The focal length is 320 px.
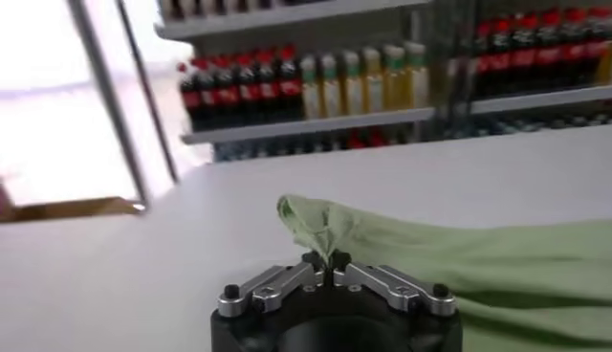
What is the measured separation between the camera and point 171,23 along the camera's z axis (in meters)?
1.02

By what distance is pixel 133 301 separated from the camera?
1.040 feet

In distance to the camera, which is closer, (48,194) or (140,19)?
(140,19)

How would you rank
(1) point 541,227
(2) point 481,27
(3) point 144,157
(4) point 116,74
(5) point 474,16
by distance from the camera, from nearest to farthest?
(1) point 541,227
(5) point 474,16
(2) point 481,27
(4) point 116,74
(3) point 144,157

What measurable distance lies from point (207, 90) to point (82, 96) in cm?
120.5

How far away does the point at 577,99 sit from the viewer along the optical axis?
3.358 ft

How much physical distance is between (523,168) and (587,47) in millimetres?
878

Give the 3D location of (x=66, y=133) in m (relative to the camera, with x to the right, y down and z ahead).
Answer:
(-1.478, -0.267, 1.902)

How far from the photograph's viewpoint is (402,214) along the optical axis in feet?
1.27

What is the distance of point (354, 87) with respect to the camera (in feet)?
3.46

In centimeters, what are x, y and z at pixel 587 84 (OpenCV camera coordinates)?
(92.7, -30.5, 102.6)

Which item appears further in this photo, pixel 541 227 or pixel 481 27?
pixel 481 27

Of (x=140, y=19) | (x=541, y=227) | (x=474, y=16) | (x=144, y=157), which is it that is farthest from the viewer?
(x=144, y=157)

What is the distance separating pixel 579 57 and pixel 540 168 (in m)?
0.85

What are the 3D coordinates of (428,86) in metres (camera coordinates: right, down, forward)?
(0.406, -0.302, 1.043)

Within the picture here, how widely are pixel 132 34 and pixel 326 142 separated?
774 mm

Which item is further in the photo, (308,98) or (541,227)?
(308,98)

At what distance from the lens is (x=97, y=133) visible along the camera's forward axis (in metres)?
1.90

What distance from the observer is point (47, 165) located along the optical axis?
6.555ft

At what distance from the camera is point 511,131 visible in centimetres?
113.2

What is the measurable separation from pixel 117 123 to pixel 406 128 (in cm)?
162.6

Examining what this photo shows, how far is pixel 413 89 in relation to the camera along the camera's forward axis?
1.05 metres

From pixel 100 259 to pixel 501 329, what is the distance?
434mm
